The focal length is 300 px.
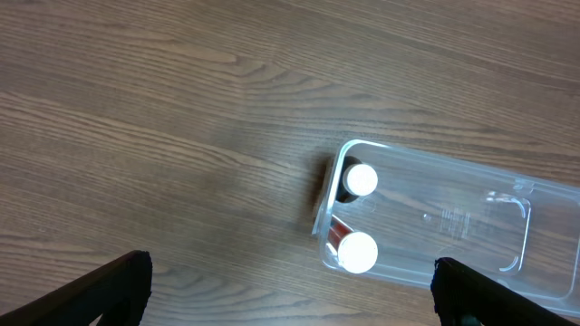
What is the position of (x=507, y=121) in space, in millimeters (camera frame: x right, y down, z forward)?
(309, -60, 415)

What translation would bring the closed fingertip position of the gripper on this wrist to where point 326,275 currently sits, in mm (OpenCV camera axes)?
(47, 112, 288)

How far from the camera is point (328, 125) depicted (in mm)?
392

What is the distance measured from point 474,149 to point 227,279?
1.237 feet

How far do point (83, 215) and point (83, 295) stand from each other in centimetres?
36.3

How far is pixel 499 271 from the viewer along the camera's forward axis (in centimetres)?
40.3

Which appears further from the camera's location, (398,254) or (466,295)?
(398,254)

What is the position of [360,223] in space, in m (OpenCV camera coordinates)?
(0.091, 0.079, 0.389)

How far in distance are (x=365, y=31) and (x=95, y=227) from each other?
0.43m

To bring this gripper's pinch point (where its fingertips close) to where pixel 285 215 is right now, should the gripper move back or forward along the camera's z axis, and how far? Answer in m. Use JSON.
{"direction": "forward", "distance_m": 0.287}

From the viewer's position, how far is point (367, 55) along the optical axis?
402 mm

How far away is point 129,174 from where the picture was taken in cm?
36.7

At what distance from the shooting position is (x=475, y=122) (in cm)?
41.1

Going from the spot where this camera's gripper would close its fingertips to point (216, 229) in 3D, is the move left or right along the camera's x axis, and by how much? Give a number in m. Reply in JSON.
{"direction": "left", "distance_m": 0.094}

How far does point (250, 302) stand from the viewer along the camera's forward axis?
1.223 feet

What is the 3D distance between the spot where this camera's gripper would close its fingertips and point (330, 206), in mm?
200

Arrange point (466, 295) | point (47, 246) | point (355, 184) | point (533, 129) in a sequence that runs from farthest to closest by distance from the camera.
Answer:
1. point (533, 129)
2. point (47, 246)
3. point (355, 184)
4. point (466, 295)

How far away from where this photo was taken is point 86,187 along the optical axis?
0.36 m

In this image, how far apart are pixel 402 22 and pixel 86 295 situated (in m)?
0.46

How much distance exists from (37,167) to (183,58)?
0.22m

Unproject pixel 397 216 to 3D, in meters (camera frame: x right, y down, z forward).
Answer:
(0.142, 0.071, 0.394)

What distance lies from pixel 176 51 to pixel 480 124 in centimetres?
42.7

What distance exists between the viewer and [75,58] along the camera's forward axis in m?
0.37

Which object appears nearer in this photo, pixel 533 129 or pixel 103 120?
pixel 103 120

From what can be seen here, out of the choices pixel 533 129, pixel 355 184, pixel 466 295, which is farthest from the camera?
pixel 533 129

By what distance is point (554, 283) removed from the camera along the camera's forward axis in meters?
0.41
